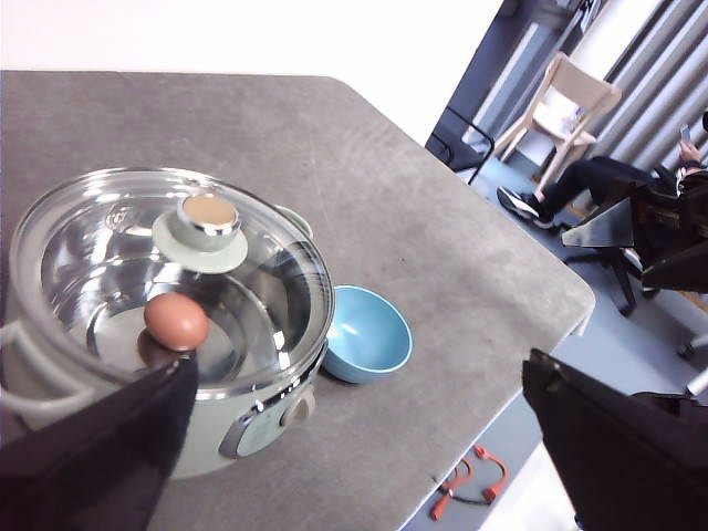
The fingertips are 0.325 meters off the table.
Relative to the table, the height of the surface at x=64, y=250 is 0.112 meters.
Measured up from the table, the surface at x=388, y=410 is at 0.000 meters.
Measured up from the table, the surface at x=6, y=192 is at 0.000 meters.
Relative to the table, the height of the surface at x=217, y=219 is 0.190 meters.
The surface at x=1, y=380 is 0.084 meters above the table.
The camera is 0.423 meters above the table.
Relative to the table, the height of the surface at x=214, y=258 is 0.167 meters.
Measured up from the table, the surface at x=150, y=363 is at 0.041 meters.
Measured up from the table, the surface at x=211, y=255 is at 0.167 meters.
